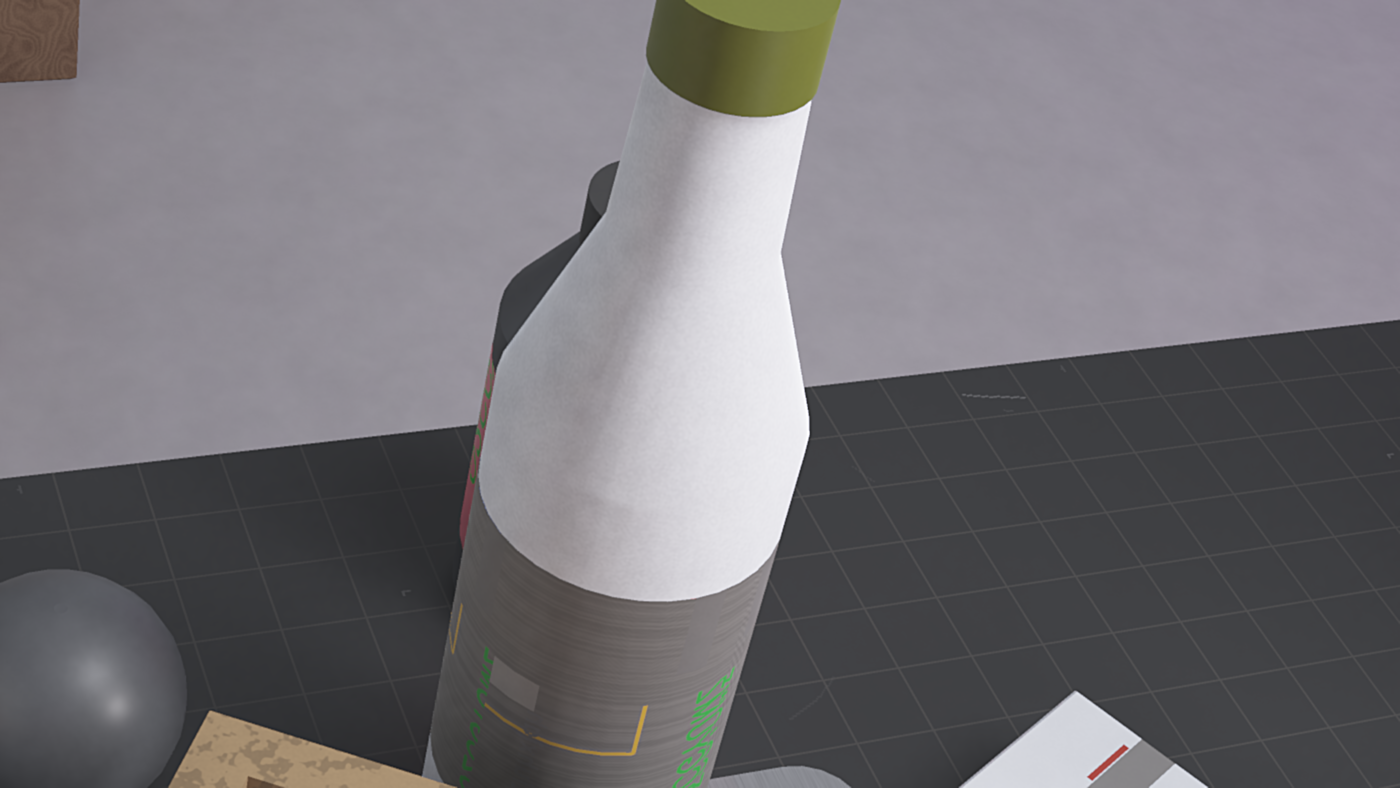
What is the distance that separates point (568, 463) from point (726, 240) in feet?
0.171

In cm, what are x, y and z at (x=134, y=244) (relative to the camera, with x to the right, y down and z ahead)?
(-41.9, -11.1, 191.0)

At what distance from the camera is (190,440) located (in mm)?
1762

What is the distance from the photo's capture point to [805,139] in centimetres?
218.5

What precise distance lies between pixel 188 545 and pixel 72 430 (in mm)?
1160

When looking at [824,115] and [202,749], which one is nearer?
[202,749]

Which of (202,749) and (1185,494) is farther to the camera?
(1185,494)

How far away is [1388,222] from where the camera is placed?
2.260 metres

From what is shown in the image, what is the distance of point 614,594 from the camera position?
47.6 centimetres

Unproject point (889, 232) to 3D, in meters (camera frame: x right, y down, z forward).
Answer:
(0.155, -0.132, 2.105)

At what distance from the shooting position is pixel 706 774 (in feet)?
1.749

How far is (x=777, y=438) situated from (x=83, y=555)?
22.1 cm

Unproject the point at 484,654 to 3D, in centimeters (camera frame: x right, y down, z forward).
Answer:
(-4.2, 5.1, 50.3)

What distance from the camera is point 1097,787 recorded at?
1.920ft

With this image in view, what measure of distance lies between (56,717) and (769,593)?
0.198 m

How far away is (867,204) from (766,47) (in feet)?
5.641

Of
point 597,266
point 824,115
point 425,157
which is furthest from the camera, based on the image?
point 824,115

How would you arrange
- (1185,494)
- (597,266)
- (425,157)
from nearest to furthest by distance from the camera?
(597,266) → (1185,494) → (425,157)

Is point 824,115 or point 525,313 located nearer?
point 525,313

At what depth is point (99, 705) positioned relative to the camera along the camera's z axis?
0.525 m

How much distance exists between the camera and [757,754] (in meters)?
0.611

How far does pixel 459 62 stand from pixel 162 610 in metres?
1.600

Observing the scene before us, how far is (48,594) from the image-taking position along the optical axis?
0.534 metres
